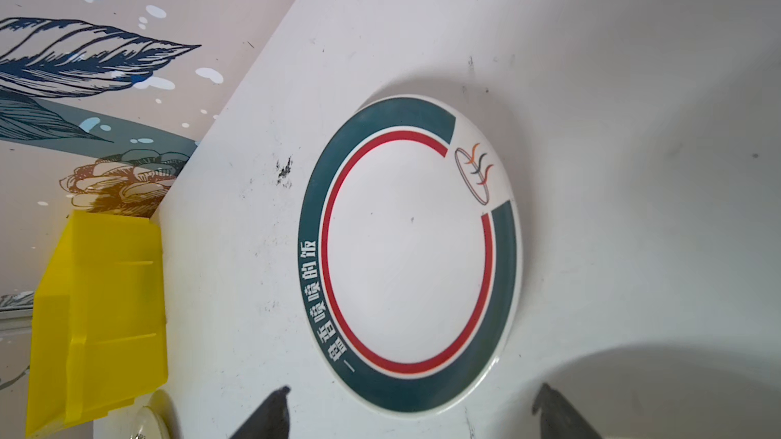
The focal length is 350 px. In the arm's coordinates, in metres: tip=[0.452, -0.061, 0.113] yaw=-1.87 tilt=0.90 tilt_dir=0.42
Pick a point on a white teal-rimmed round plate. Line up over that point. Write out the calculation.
White teal-rimmed round plate: pixel (408, 239)
Where the gripper would land: (541, 344)
Gap right in the picture ≈ -0.082 m
Gap up in the picture ≈ 0.053 m
Picture right, in the arm's axes = (cos(yaw), sin(yaw)) = (cos(-1.87), sin(-1.87)) = (-0.295, -0.956)
Picture up, in the arm's axes = (-sin(yaw), cos(yaw)) = (0.956, -0.295)
Move = gap right × picture right + gap up × picture up = -0.082 × (-0.295, -0.956) + 0.053 × (0.956, -0.295) = (0.075, 0.063) m
Goal = tip + move = (0.452, -0.061) + (0.075, 0.063) = (0.527, 0.002) m
Length of the move = √(0.075² + 0.063²) = 0.098 m
Already lined up (within 0.02 m)? 0.098 ≥ 0.02, so no
